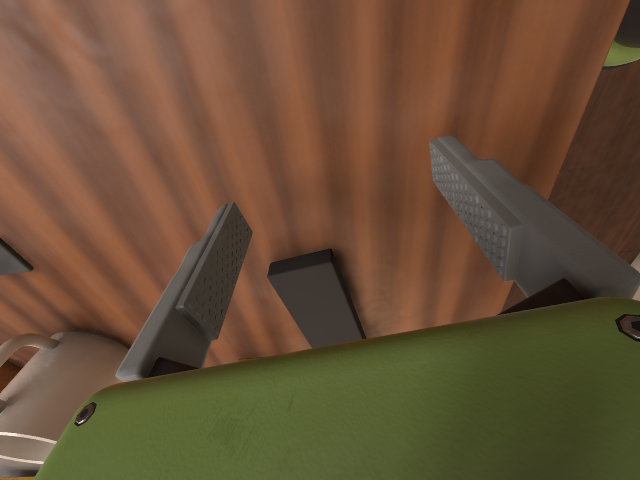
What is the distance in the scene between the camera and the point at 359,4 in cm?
12.8

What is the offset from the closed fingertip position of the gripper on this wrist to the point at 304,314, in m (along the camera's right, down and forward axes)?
(-0.020, 0.093, 0.103)

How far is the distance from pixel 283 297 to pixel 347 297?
55 millimetres

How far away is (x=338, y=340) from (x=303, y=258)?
0.105 m

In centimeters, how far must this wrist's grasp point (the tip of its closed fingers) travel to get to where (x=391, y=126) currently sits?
5.9

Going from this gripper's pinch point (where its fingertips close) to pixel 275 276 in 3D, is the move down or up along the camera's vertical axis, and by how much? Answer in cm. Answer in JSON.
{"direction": "down", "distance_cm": 5.4}

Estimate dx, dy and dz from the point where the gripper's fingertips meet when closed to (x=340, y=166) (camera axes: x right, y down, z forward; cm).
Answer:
(0.8, -2.2, 3.4)

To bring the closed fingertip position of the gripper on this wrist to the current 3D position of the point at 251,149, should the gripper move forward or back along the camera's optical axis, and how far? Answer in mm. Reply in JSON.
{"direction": "forward", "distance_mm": 28}

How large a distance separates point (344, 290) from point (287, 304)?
5.1cm

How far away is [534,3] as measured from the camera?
0.419 feet

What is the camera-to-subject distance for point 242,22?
0.133 metres

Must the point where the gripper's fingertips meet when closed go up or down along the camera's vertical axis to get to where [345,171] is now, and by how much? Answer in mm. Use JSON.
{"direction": "up", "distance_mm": 20}

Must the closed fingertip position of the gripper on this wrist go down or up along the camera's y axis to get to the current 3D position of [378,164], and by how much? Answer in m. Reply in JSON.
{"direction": "up", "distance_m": 0.023}

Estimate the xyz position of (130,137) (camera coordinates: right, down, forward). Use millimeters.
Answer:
(-116, -63, 167)

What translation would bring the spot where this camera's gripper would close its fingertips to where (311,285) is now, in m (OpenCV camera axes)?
(-0.013, 0.063, 0.079)

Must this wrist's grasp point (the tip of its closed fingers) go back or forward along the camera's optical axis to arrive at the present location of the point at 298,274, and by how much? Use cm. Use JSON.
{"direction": "forward", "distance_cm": 7.1}

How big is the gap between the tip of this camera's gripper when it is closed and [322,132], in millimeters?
45

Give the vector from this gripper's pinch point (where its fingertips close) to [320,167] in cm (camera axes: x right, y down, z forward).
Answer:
(-0.5, -2.2, 3.5)

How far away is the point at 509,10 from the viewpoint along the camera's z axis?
129 mm

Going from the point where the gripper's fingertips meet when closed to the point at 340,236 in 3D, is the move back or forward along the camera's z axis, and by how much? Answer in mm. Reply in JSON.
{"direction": "forward", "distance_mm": 70}
